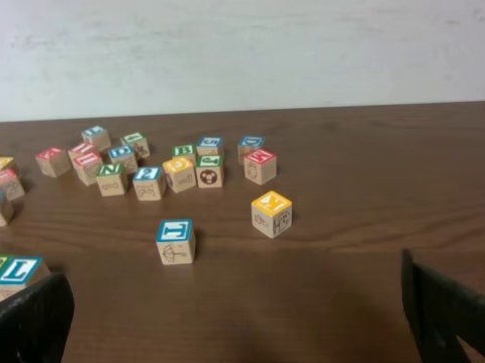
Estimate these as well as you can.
The side offset from the fingertips to the cube @ (272, 206) works out to four centimetres to the right.
Along the gripper's pointing direction, the cube @ (272, 206) lies ahead of the fingertips by twenty-one centimetres.
